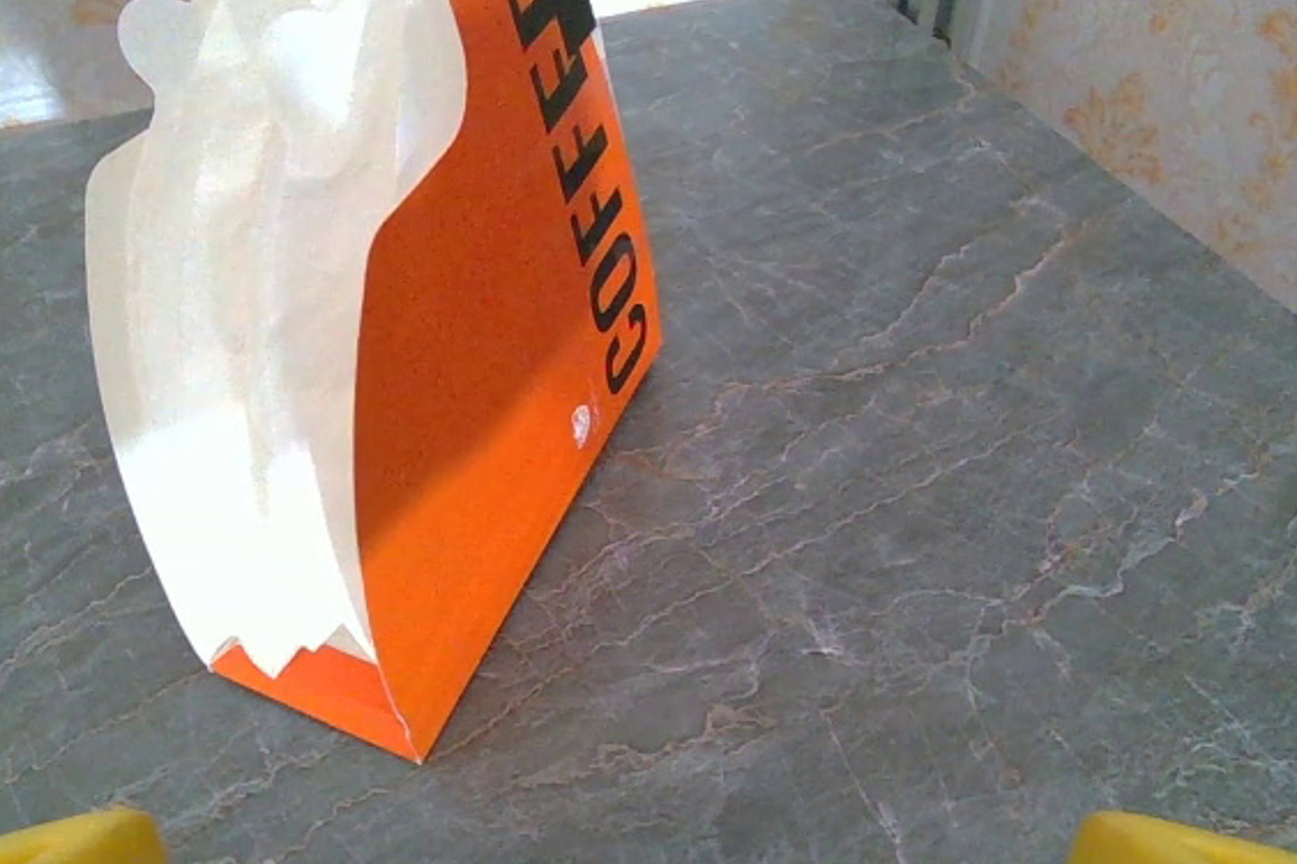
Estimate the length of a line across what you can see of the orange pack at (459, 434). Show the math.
Actual size ≈ 15.2 cm
Endpoints: (359, 736), (595, 28)
Size in pixels = sqrt((595 - 359)^2 + (736 - 28)^2) = 746 px
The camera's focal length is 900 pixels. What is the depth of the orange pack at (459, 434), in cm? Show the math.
Distance from the camera = focal length * actual size / size in pixels = 900 * 15.2 / 746 = 18.3 cm
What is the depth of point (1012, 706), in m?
0.179
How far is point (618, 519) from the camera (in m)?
0.217
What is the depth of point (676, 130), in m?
0.340
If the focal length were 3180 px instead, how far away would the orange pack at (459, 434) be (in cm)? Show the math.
Distance from the camera = focal length * actual size / size in pixels = 3180 * 15.2 / 746 = 64.8 cm
